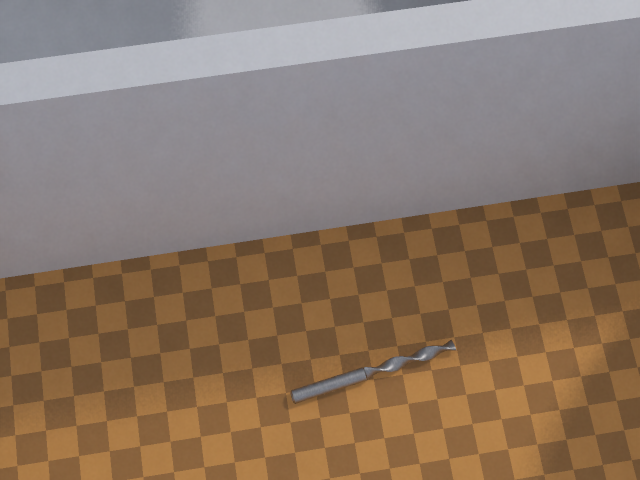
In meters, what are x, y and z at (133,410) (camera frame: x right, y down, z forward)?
(-0.060, 0.055, 0.327)

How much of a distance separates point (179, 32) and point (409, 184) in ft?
0.357

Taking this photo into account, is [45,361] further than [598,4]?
Yes

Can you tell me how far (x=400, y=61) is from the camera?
24.2 centimetres

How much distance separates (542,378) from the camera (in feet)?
1.096

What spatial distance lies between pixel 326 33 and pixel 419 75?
0.028m

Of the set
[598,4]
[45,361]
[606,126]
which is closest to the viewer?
[598,4]

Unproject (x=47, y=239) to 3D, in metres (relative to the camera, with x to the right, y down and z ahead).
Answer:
(-0.084, 0.000, 0.313)

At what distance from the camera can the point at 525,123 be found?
0.290 m

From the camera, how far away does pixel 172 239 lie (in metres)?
0.332

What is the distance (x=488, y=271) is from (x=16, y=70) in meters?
0.177

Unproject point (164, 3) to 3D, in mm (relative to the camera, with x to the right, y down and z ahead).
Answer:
(-57, -87, 372)

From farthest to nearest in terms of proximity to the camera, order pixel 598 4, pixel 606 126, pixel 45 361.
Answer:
pixel 45 361 → pixel 606 126 → pixel 598 4

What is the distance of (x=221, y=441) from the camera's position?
325 mm

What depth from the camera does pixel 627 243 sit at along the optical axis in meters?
0.350

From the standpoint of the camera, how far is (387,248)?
0.347 meters

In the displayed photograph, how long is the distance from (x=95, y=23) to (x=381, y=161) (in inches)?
5.25

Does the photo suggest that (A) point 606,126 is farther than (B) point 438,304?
No

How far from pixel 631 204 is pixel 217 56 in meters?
0.182

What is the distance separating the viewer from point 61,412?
32.6 cm

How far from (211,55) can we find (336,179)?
3.22 inches

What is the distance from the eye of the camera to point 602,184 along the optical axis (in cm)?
35.4

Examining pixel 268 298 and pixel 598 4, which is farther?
pixel 268 298
